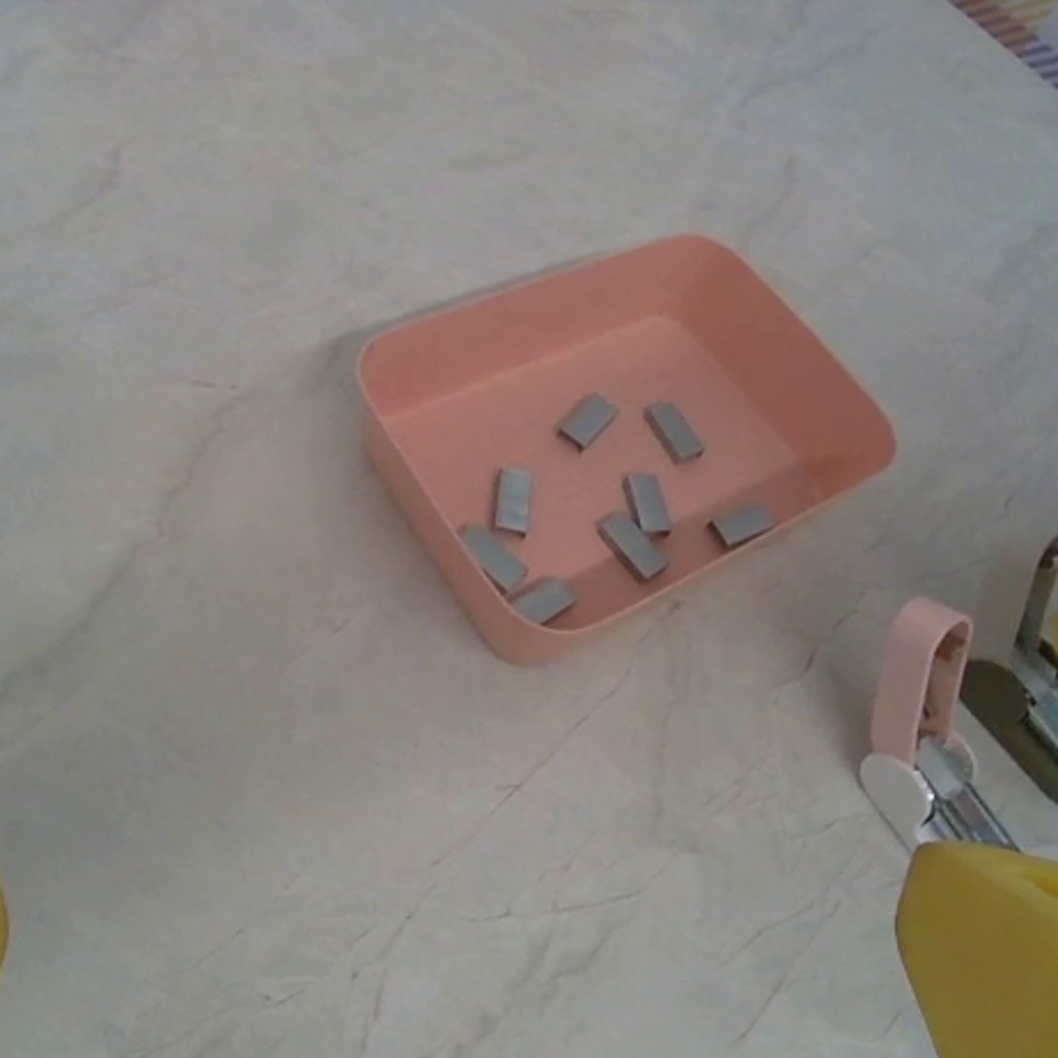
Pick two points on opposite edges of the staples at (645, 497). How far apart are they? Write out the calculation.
Real size ≈ 2.8 cm
Edges: (637, 472), (658, 536)
Size in the image = √((658 − 637)² + (536 − 472)²) = 67 px
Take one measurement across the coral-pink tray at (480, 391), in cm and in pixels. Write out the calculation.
Real size ≈ 13.2 cm
Edges: (538, 276), (702, 573)
Size in the image = √((702 − 538)² + (573 − 276)²) = 339 px
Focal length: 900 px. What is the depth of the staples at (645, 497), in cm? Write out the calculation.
Distance = focal length × real size / size in the image = 900 × 2.8 / 67 = 37.6 cm
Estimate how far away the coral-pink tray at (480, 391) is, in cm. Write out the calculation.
Distance = focal length × real size / size in the image = 900 × 13.2 / 339 = 35.0 cm
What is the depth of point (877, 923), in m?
0.294
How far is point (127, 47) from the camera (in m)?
0.444
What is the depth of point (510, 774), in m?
0.298
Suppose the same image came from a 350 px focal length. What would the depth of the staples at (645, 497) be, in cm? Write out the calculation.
Distance = focal length × real size / size in the image = 350 × 2.8 / 67 = 14.6 cm
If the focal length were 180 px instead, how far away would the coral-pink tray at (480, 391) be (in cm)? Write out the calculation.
Distance = focal length × real size / size in the image = 180 × 13.2 / 339 = 7.0 cm
